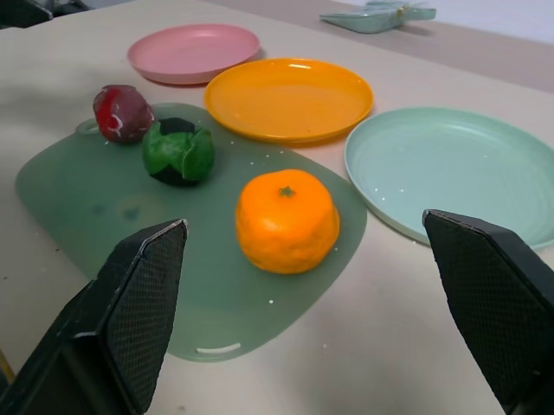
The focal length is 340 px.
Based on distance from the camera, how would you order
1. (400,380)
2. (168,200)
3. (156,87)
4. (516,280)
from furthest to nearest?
(156,87), (168,200), (400,380), (516,280)

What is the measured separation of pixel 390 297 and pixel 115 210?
23.4 centimetres

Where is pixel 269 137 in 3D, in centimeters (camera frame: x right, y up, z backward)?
(-0.3, 6.9, -34.1)

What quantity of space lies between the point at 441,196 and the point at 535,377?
0.25 m

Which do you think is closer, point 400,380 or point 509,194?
point 400,380

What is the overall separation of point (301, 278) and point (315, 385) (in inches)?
2.73

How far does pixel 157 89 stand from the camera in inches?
17.87

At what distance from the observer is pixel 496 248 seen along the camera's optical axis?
0.230 feet

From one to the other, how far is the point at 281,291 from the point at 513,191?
22.3 centimetres

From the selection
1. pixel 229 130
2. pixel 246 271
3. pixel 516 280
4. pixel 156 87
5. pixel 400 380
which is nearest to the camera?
pixel 516 280

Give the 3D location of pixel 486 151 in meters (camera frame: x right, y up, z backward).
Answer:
(0.209, 0.054, -0.331)

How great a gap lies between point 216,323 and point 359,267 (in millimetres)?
107

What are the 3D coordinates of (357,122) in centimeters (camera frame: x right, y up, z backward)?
(8.9, 8.9, -35.9)

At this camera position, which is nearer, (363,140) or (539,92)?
(363,140)

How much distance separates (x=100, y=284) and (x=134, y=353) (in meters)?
0.01

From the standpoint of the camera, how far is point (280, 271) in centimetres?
22.9

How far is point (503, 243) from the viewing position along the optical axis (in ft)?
0.23

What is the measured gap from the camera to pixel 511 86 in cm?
43.6

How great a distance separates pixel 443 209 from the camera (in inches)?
11.05

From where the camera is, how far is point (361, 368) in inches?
7.87

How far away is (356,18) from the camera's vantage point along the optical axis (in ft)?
1.98

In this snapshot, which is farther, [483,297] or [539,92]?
[539,92]

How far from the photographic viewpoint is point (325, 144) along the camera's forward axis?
35.0cm
